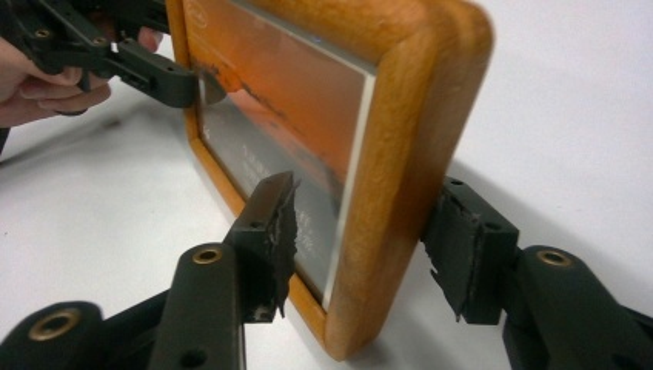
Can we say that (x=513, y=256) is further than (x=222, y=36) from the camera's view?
No

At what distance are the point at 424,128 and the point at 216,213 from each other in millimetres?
157

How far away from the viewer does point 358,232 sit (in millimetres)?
82

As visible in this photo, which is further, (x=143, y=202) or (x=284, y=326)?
(x=143, y=202)

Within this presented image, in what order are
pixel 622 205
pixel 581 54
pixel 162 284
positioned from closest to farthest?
pixel 622 205
pixel 162 284
pixel 581 54

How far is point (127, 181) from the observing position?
23.3 cm

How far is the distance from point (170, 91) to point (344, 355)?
6.27 inches

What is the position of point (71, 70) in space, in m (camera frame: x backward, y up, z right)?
(-0.200, 0.069, -0.154)

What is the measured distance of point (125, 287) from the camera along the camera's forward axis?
0.18 metres

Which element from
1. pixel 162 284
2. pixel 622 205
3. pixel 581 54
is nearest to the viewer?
pixel 622 205

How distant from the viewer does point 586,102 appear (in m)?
0.18

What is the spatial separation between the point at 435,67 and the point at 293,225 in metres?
0.05

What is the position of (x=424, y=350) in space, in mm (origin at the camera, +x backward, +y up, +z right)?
(-127, -63, 38)

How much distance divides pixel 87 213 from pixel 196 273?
208 mm

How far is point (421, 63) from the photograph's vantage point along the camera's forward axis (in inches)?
2.67

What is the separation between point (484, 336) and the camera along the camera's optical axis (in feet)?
0.41

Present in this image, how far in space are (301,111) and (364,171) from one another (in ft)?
0.09

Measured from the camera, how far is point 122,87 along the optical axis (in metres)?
0.32

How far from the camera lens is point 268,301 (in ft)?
0.25

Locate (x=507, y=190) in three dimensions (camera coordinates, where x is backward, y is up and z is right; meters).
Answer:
(-0.161, -0.003, 0.087)

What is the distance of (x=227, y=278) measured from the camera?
0.06 meters

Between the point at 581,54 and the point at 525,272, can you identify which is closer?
the point at 525,272

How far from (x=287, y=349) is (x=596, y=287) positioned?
0.12m
